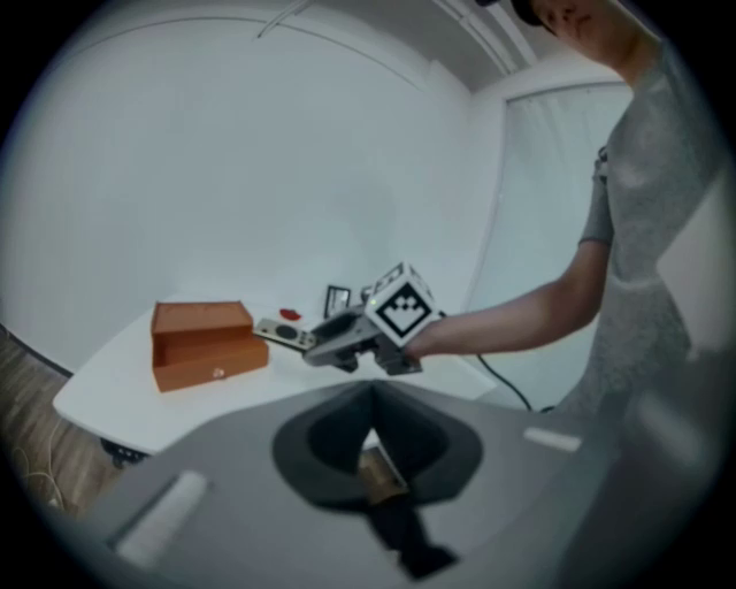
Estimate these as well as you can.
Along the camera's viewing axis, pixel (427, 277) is 95 cm out.
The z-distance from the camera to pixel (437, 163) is 77 cm.
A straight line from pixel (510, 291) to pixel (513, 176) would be 60 cm long.
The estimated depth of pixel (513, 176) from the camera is 63 cm.
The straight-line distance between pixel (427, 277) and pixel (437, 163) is 64 cm.
